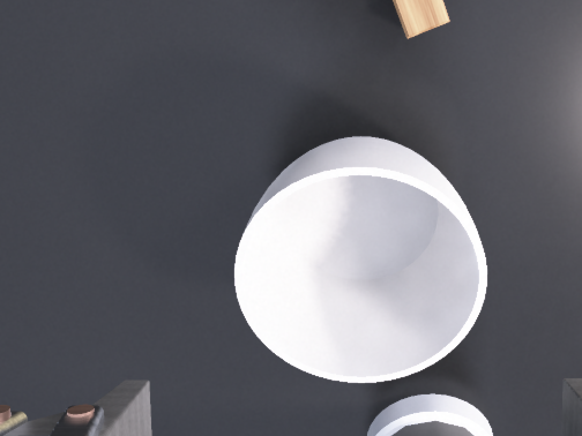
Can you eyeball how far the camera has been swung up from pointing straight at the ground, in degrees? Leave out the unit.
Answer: 27
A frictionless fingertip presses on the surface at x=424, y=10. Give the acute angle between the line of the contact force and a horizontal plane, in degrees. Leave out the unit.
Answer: 90
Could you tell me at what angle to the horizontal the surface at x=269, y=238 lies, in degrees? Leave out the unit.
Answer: 76
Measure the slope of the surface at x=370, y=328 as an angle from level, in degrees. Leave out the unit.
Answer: 81
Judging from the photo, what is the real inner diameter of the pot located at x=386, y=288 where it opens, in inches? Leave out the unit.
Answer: 5
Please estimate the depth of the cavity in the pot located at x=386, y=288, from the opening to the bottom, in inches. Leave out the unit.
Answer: 3
